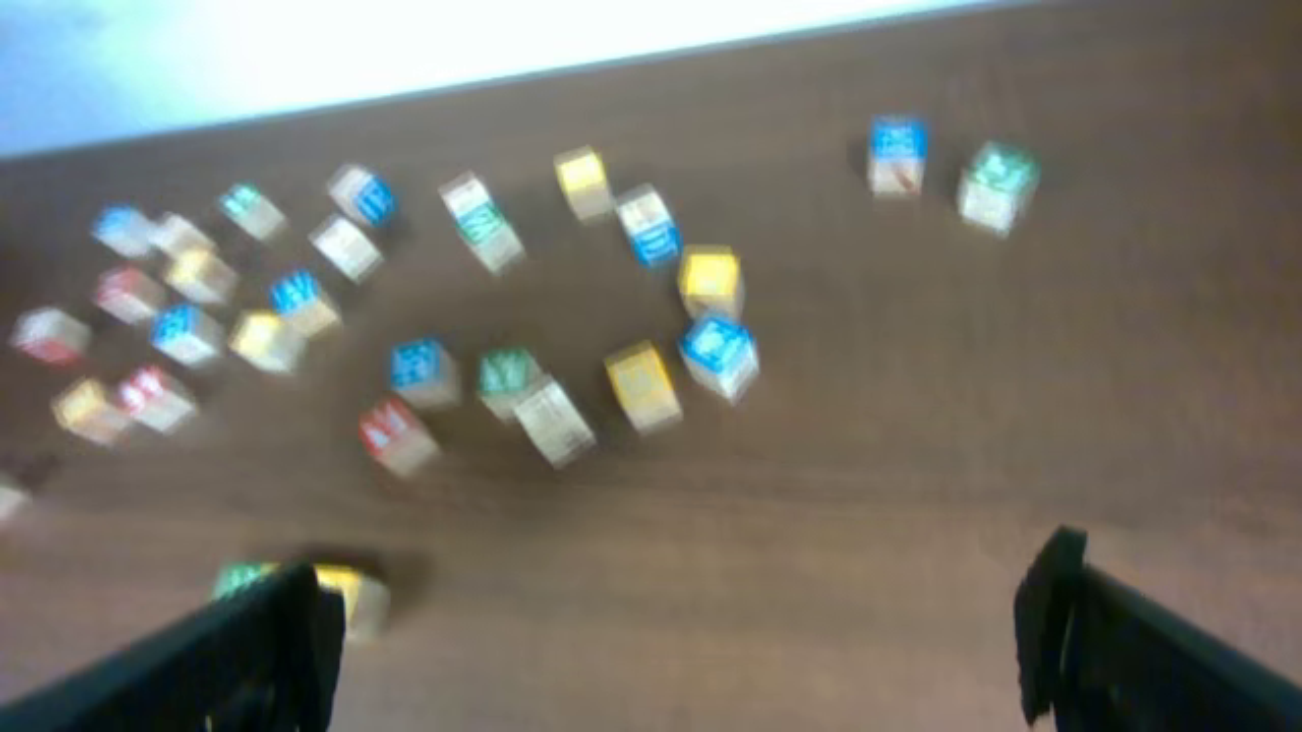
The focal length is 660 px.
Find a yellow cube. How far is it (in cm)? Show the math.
Location: (713, 287)
Edges: (712, 247), (712, 310)
Size in pixels = 310 − 247 = 63 px
Real size ≈ 4.0 cm
Depth = focal length × real size / size in pixels = 660 × 4.0 / 63 = 41.9 cm
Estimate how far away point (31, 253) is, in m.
0.684
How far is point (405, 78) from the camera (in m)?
0.648
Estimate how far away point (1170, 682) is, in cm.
6.7
